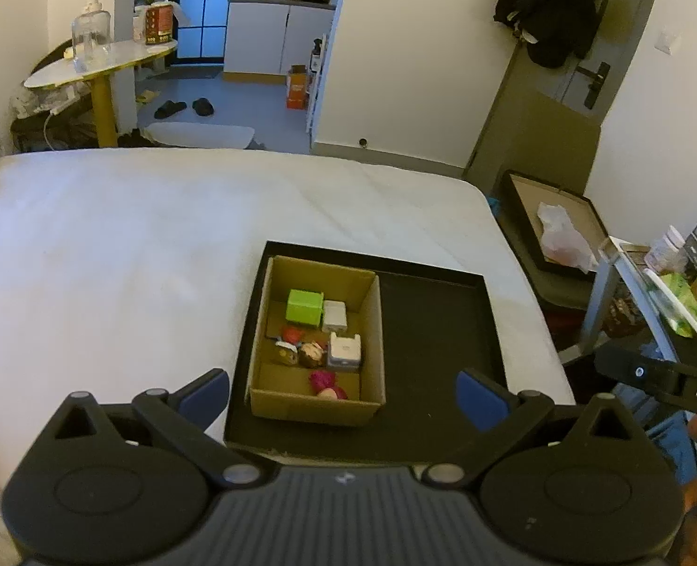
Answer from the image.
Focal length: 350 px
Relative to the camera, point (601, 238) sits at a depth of ninety centimetres.
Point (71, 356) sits thirty-nine centimetres from the camera.
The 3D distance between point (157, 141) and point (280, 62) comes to one hundred thirty-six centimetres.
